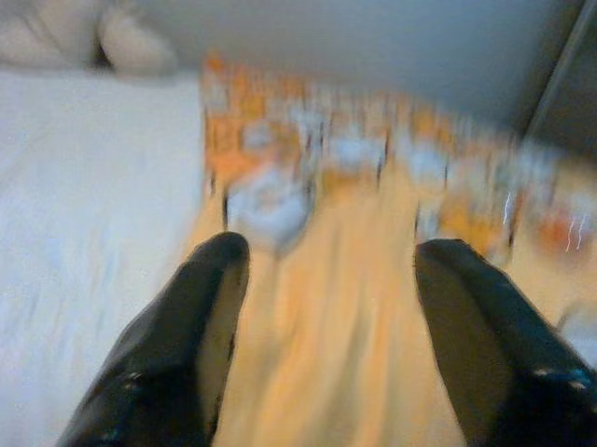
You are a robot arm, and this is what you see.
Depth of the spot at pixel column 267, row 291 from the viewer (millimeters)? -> roughly 309 mm
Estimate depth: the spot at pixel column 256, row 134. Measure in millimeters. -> roughly 641 mm
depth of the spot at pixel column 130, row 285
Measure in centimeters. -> roughly 32.3 cm
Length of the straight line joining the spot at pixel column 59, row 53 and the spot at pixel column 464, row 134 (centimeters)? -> roughly 110.9 cm
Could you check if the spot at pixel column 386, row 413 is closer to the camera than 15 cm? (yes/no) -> no
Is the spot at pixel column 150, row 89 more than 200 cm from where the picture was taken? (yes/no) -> no
